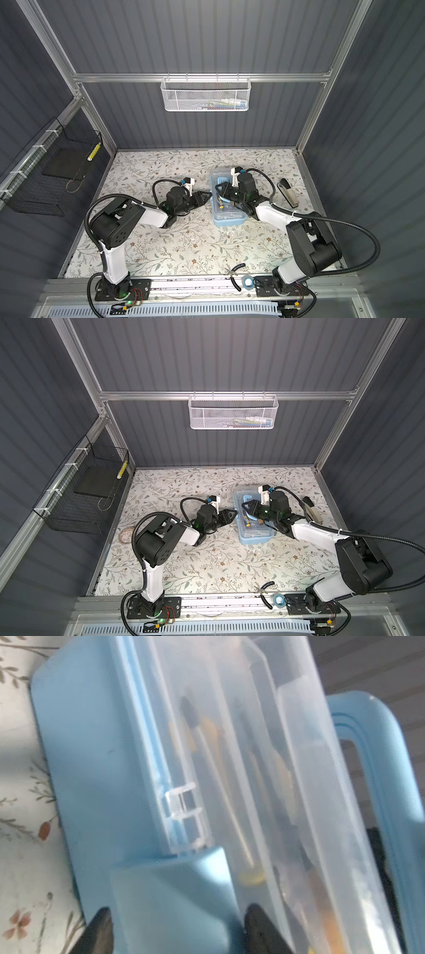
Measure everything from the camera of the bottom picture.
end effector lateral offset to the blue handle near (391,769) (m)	right by 0.08
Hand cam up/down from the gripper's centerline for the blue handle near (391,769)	up
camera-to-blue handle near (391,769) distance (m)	0.10
